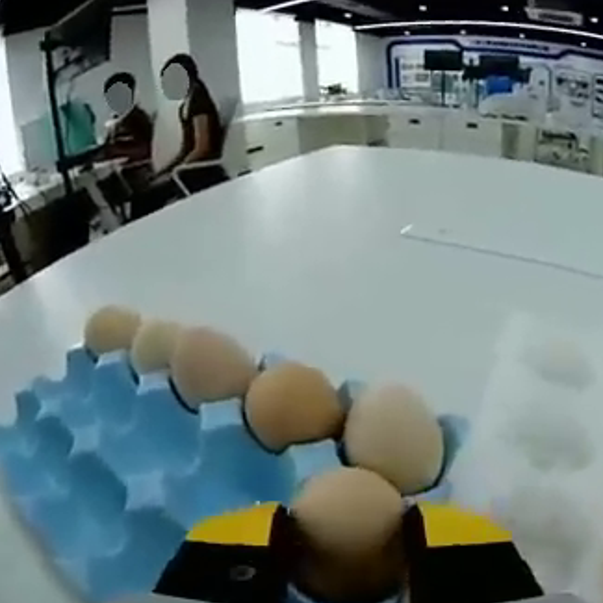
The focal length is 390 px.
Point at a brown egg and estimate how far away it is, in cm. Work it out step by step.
Position in the image: (294, 405)
Edges: (248, 416), (334, 393)
Apparent size = √((334 − 248)² + (416 − 393)²) = 89 px
Real size ≈ 3.8 cm
Depth = focal length × real size / apparent size = 390 × 3.8 / 89 = 16.7 cm
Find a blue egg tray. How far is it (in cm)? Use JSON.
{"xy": [108, 464], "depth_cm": 14.3}
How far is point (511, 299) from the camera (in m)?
0.311
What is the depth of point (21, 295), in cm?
39.5
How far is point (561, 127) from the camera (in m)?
2.158
